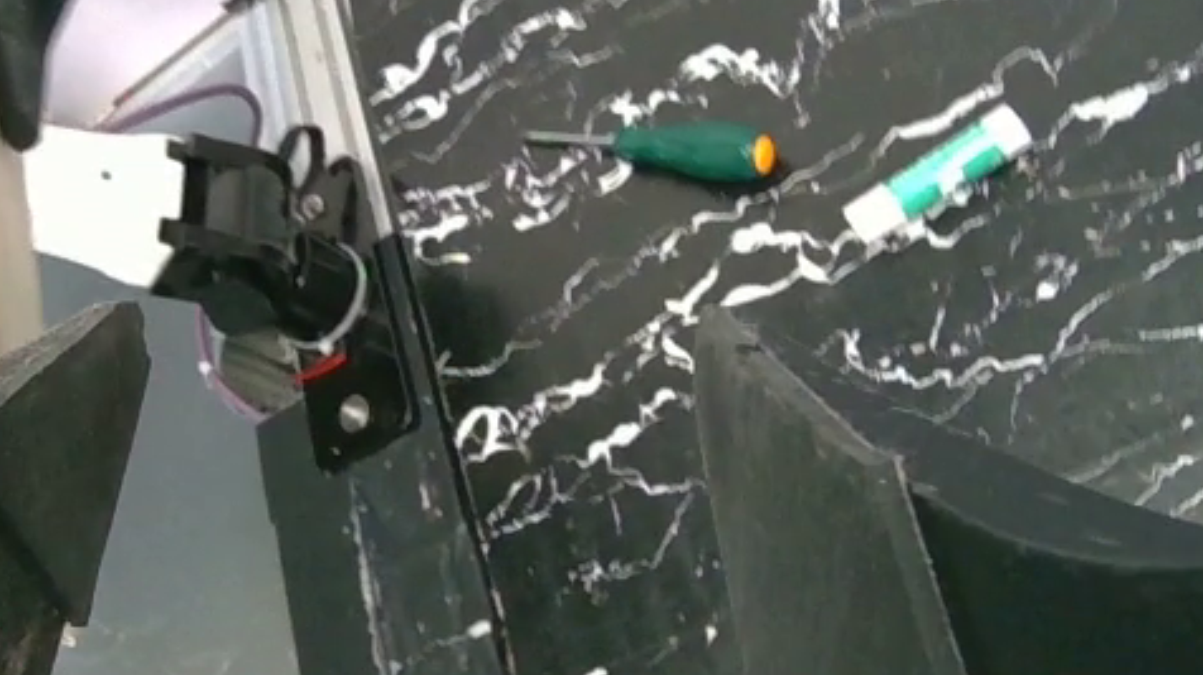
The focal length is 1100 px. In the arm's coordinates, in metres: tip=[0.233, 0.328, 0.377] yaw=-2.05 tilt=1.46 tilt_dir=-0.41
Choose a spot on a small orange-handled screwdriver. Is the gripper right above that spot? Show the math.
Small orange-handled screwdriver: at (701, 150)
Spot straight below the gripper: (983, 669)
Error right in the image ≈ -0.065 m
Error up in the image ≈ 0.240 m
Image right, in the arm's axes = (cos(yaw), sin(yaw)) = (cos(-2.05), sin(-2.05)) = (-0.461, -0.887)
Image up, in the arm's axes = (-sin(yaw), cos(yaw)) = (0.887, -0.461)
Move = error right · image right + error up · image up = -0.065 · (-0.461, -0.887) + 0.240 · (0.887, -0.461) = (0.243, -0.053) m
New position = tip + move = (0.233, 0.328) + (0.243, -0.053) = (0.476, 0.275) m
Length of the move = √(0.243² + (-0.053)²) = 0.249 m
Lined up (within 0.02 m)? 0.249 ≥ 0.02, so no
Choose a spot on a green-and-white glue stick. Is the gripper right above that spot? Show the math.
Green-and-white glue stick: at (926, 188)
Spot straight below the gripper: (983, 669)
Error right in the image ≈ 0.029 m (as if seen from straight overhead; perspective puts the point's pixel left of the landing spot)
Error up in the image ≈ 0.187 m
Image right, in the arm's axes = (cos(yaw), sin(yaw)) = (cos(-2.05), sin(-2.05)) = (-0.461, -0.887)
Image up, in the arm's axes = (-sin(yaw), cos(yaw)) = (0.887, -0.461)
Move = error right · image right + error up · image up = 0.029 · (-0.461, -0.887) + 0.187 · (0.887, -0.461) = (0.152, -0.112) m
New position = tip + move = (0.233, 0.328) + (0.152, -0.112) = (0.385, 0.216) m
Length of the move = √(0.152² + (-0.112)²) = 0.189 m
Lined up (within 0.02 m)? 0.189 ≥ 0.02, so no
